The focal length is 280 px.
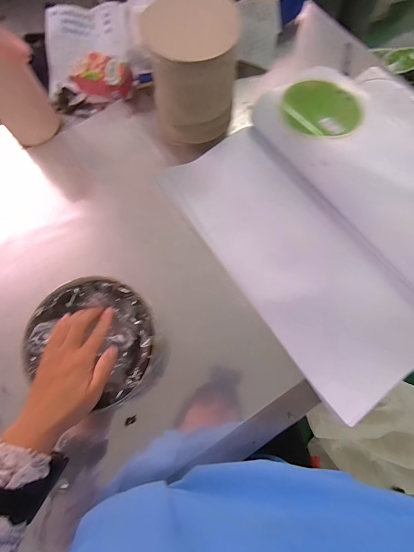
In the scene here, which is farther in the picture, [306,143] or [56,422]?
[306,143]

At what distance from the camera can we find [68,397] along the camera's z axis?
0.323 meters

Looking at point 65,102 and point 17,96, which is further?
point 65,102

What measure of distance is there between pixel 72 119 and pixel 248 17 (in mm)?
409

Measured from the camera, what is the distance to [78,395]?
326mm

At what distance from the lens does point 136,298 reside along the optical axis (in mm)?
384

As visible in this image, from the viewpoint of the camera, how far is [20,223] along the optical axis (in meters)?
0.667

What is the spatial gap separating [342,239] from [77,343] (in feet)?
1.358

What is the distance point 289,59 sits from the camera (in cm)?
62.5

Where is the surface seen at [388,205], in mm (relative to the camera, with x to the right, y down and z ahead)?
(269, -105, 420)

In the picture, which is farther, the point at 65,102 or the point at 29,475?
the point at 65,102

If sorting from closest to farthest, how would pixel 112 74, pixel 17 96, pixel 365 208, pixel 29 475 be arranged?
pixel 29 475, pixel 365 208, pixel 17 96, pixel 112 74

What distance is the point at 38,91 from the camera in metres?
0.504

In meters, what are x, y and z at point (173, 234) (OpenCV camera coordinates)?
(-0.061, -0.076, 0.512)

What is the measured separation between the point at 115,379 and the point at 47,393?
83mm

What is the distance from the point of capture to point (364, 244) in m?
0.439

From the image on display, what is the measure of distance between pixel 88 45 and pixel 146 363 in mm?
714

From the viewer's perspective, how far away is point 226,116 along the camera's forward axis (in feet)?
1.790

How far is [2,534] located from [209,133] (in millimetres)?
626

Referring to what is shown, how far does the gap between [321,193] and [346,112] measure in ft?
0.502

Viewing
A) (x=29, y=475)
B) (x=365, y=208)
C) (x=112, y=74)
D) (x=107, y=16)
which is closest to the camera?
(x=29, y=475)

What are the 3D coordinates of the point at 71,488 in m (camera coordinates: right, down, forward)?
(-0.204, 0.321, 0.428)

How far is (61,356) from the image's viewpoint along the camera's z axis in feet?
1.124
